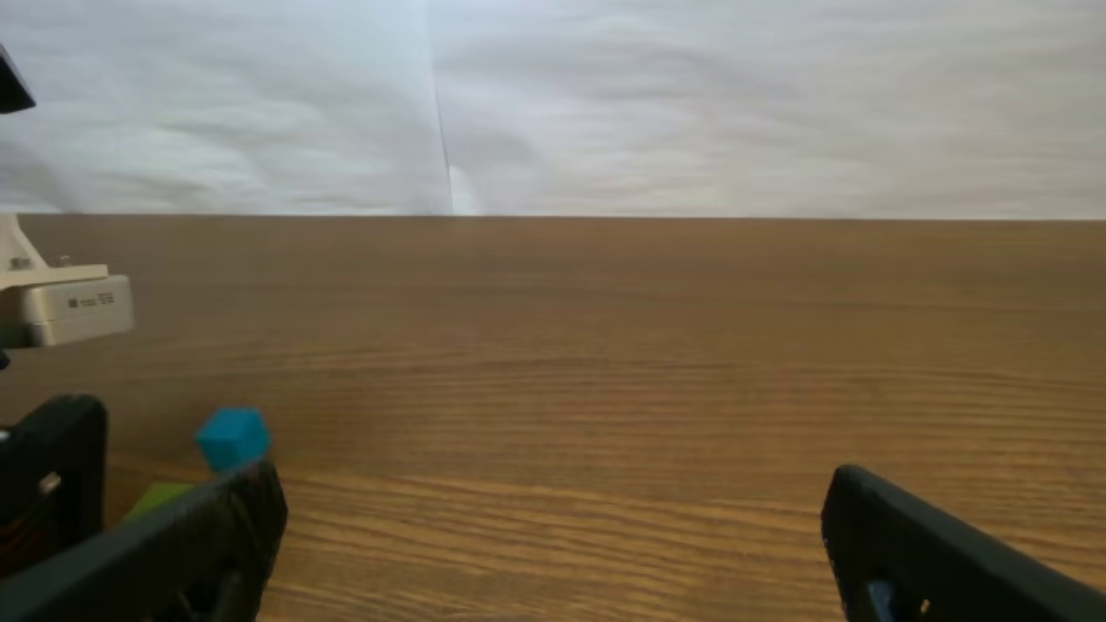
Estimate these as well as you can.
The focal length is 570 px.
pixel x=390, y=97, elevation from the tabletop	0.13 m
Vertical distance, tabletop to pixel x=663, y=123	0.10 m
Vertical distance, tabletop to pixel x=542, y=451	0.00 m
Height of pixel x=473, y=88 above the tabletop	0.14 m
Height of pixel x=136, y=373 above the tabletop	0.00 m
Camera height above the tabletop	0.25 m
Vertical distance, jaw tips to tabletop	0.17 m
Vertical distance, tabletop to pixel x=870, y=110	0.11 m
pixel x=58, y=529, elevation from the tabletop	0.10 m
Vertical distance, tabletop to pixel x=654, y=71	0.15 m
